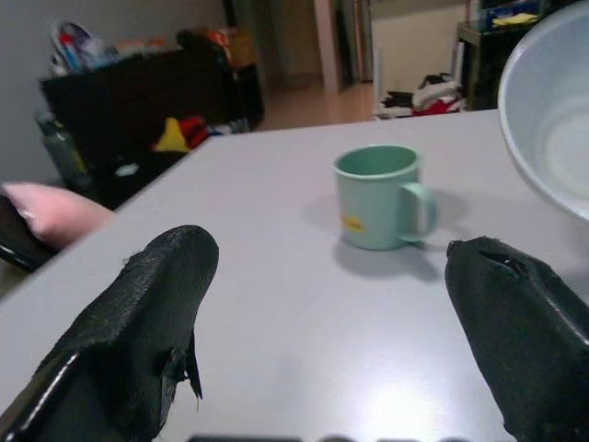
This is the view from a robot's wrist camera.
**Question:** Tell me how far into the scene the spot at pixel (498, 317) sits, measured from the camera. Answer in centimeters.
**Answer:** 7.7

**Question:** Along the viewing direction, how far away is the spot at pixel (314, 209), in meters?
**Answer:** 0.446

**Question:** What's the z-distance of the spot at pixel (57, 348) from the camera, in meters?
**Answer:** 0.061

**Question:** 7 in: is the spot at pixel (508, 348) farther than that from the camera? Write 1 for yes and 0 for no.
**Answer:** 0

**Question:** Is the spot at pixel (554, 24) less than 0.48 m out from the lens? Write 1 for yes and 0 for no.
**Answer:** 1

